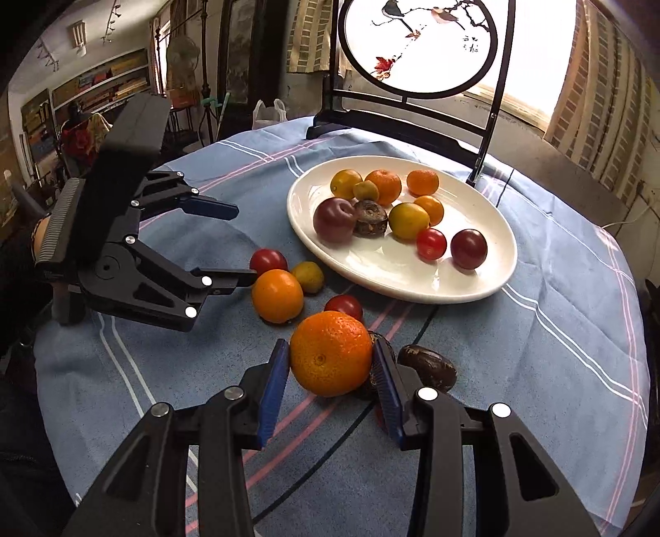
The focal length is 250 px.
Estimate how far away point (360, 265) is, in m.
0.224
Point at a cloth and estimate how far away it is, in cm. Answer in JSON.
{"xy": [314, 472], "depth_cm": 11.8}
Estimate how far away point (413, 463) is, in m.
0.121
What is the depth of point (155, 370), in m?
0.147
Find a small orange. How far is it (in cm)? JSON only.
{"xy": [331, 343], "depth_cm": 11.2}
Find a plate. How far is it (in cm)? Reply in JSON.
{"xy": [386, 265], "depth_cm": 22.6}
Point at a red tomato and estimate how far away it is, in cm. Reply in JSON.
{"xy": [264, 260], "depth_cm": 19.9}
